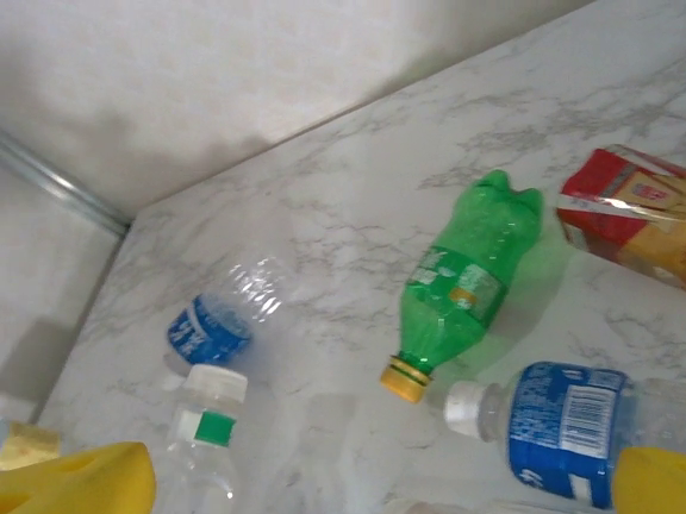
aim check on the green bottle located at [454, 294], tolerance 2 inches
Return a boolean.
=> False
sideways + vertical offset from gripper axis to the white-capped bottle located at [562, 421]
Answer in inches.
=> 3.1 inches right / 2.7 inches down.
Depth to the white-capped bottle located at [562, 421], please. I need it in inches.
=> About 8.1 inches.
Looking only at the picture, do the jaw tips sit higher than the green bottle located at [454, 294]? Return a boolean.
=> False.
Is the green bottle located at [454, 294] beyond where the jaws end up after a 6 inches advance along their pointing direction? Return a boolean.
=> True
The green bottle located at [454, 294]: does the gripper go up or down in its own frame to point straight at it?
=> Down.
